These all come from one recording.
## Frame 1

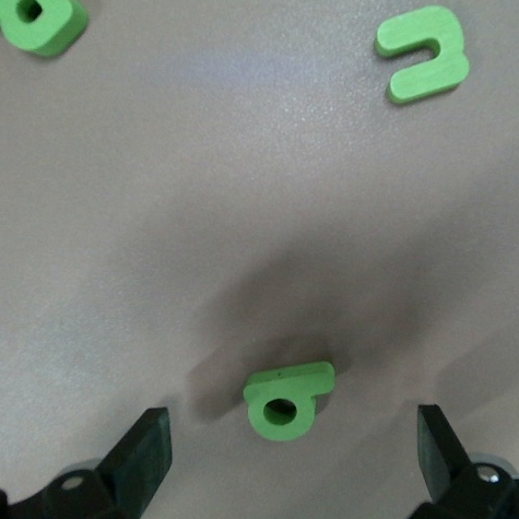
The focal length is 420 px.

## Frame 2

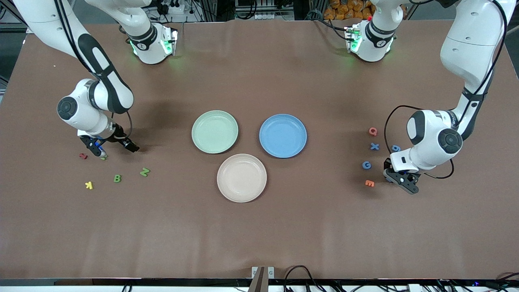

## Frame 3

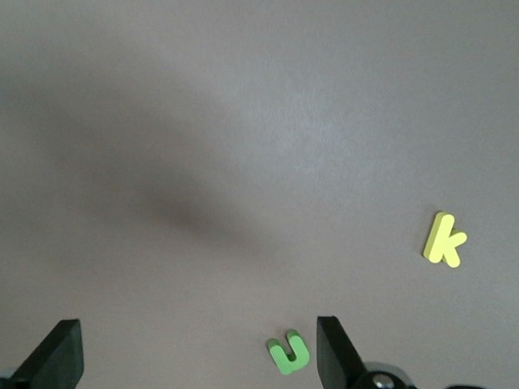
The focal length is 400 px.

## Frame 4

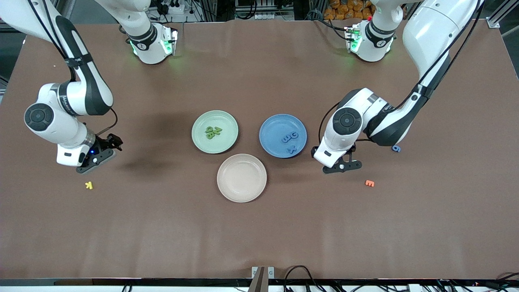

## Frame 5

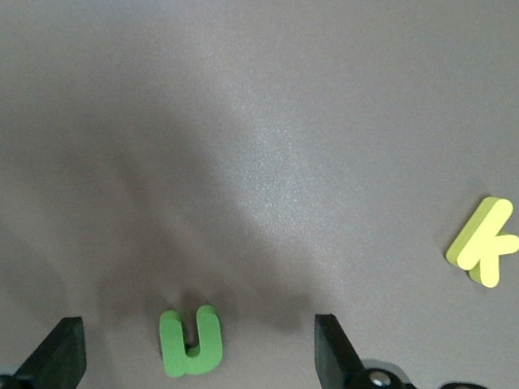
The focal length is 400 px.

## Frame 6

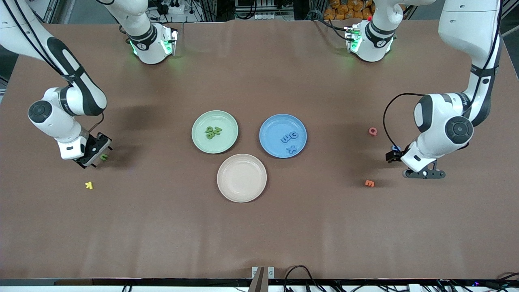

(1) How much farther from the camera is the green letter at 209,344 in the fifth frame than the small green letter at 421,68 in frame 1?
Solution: 2.6 cm
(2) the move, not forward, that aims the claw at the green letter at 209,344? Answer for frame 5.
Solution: Right: 0.4 cm and down: 0.2 cm
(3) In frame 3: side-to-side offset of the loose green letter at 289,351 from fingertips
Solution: Right: 5.5 cm
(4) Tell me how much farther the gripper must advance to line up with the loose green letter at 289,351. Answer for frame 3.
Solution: ~10.1 cm
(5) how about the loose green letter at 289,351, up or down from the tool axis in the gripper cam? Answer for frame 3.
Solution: Down
